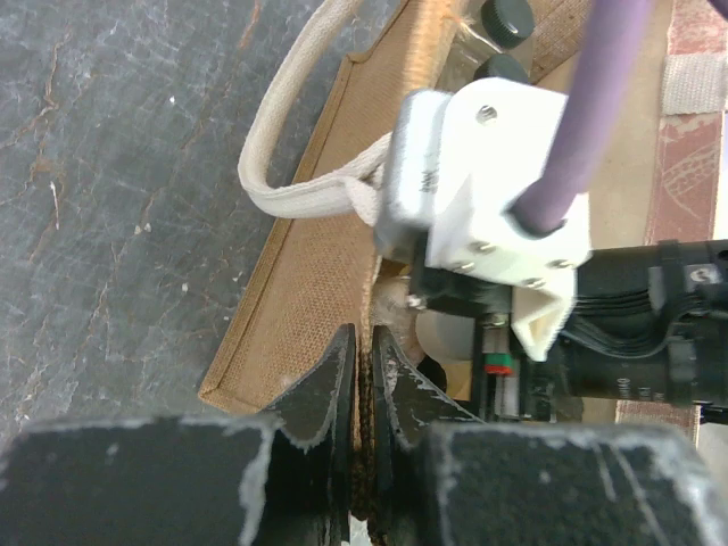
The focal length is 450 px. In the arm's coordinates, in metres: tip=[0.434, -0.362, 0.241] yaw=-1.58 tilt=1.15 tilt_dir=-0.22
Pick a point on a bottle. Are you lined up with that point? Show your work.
Bottle: pixel (494, 46)
Spot straight below the gripper: (249, 353)
Offset right in the picture ≈ 0.117 m
Offset up in the picture ≈ 0.192 m
Picture right, in the arm's axes = (cos(yaw), sin(yaw)) = (cos(-1.58), sin(-1.58)) = (-0.009, -1.000)
Picture up, in the arm's axes = (-sin(yaw), cos(yaw)) = (1.000, -0.009)
Move = offset right × picture right + offset up × picture up = 0.117 × (-0.009, -1.000) + 0.192 × (1.000, -0.009) = (0.191, -0.119) m
Target = tip + move = (0.434, -0.362) + (0.191, -0.119) = (0.625, -0.481) m
Length of the move = √(0.191² + (-0.119)²) = 0.225 m
Lined up (within 0.02 m)? 0.225 ≥ 0.02, so no
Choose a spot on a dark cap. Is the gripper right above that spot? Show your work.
Dark cap: pixel (509, 23)
Spot straight below the gripper: (249, 353)
Offset right in the picture ≈ 0.121 m
Offset up in the picture ≈ 0.202 m
Picture right, in the arm's axes = (cos(yaw), sin(yaw)) = (cos(-1.58), sin(-1.58)) = (-0.009, -1.000)
Picture up, in the arm's axes = (-sin(yaw), cos(yaw)) = (1.000, -0.009)
Move = offset right × picture right + offset up × picture up = 0.121 × (-0.009, -1.000) + 0.202 × (1.000, -0.009) = (0.201, -0.123) m
Target = tip + move = (0.434, -0.362) + (0.201, -0.123) = (0.635, -0.485) m
Length of the move = √(0.201² + (-0.123)²) = 0.236 m
Lined up (within 0.02 m)? 0.236 ≥ 0.02, so no
